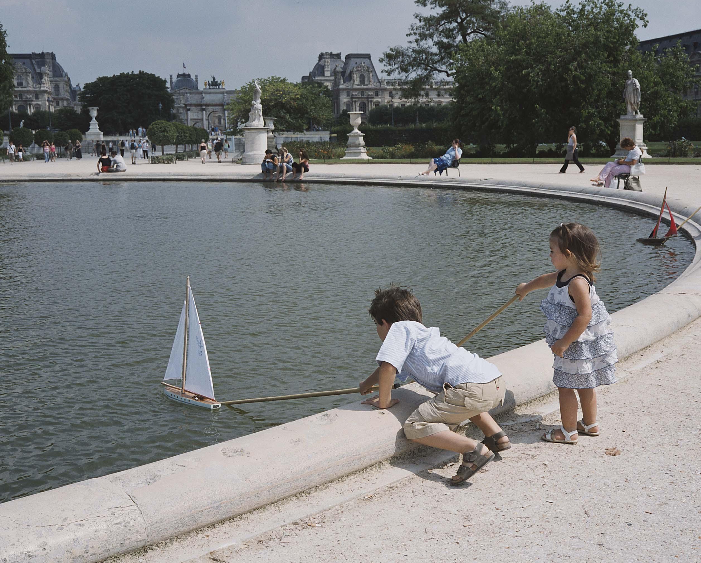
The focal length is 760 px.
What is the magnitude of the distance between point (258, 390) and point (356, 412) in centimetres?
171

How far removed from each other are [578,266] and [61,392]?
150 inches

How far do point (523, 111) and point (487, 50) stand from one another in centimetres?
443

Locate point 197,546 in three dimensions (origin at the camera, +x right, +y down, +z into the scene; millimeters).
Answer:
(-614, 1063, 3068)

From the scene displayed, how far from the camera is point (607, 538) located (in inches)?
116

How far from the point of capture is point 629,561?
2772mm

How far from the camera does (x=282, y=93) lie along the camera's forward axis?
7490 cm

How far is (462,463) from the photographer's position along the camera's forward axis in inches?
143

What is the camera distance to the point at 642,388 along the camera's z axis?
472cm

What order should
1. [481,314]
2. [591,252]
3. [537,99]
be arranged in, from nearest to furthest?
1. [591,252]
2. [481,314]
3. [537,99]

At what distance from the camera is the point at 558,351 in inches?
155

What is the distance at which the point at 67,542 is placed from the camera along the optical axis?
9.25 ft

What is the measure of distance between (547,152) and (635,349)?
3577 centimetres

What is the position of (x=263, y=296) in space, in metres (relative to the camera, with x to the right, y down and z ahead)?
(-0.95, 0.16, 8.29)

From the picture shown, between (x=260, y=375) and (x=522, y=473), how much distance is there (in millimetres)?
2648

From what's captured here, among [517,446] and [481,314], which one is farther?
[481,314]

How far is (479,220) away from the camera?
1445 cm

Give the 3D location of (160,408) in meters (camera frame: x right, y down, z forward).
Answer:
(-1.30, 0.87, 5.24)

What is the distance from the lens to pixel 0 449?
4688mm

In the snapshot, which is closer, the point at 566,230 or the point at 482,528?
the point at 482,528

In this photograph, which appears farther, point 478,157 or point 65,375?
point 478,157

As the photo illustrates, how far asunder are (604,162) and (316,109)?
164 ft

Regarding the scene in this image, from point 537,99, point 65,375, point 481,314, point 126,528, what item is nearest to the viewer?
point 126,528
